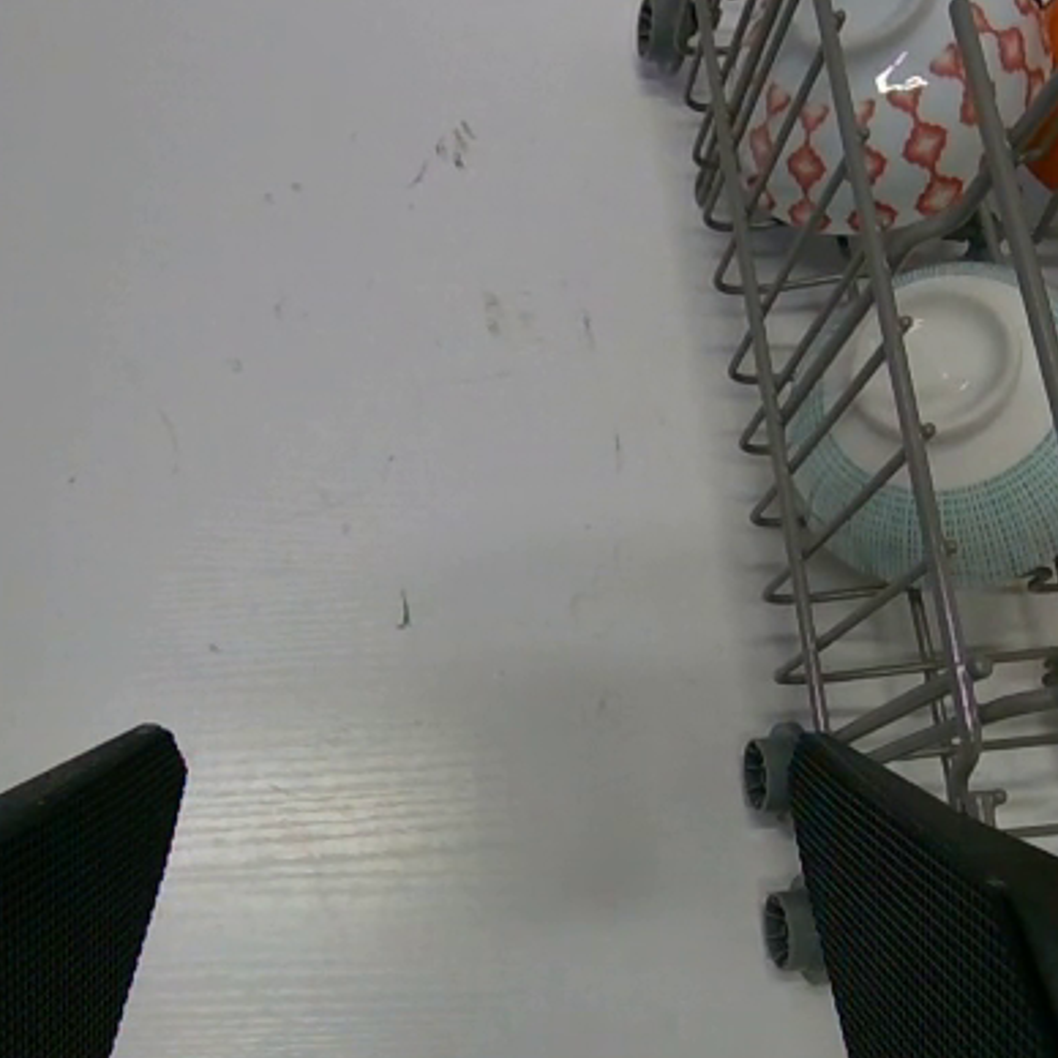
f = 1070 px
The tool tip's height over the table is 23.0 centimetres.
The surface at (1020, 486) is 10.2 centimetres above the table.
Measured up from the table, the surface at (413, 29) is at 0.0 centimetres.
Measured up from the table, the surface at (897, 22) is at 12.0 centimetres.
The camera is 37.8 centimetres above the table.
